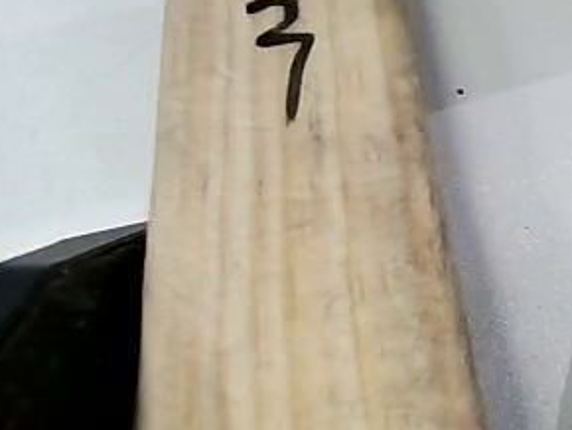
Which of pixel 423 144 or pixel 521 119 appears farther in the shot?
pixel 521 119

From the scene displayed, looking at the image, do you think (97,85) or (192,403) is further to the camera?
(97,85)

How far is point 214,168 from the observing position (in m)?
0.084

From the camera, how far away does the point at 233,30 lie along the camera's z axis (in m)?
0.096

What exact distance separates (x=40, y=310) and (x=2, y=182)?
0.058 m

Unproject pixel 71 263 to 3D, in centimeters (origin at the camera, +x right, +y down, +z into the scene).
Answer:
(-2.4, 0.6, 7.8)

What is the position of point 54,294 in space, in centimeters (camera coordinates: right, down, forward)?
(-2.5, 0.9, 7.4)

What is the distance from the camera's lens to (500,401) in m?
0.090

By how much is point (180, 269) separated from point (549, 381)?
57 mm

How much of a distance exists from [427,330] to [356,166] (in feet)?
0.079

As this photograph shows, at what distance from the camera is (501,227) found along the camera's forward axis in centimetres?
10.1

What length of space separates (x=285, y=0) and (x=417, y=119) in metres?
0.031

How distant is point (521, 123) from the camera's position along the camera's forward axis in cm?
11.0

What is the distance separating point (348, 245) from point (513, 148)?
0.052 m

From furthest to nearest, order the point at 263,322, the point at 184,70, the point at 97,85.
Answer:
the point at 97,85 → the point at 184,70 → the point at 263,322

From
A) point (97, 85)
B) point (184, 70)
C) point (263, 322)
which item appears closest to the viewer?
point (263, 322)

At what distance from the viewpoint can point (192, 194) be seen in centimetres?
8.3

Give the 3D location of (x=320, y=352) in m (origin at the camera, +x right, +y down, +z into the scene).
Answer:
(0.004, 0.015, 0.068)

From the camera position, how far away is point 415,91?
84 mm

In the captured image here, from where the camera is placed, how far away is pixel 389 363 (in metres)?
0.065

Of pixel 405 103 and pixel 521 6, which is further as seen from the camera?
pixel 521 6

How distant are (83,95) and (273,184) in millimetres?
64

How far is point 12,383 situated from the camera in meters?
0.068
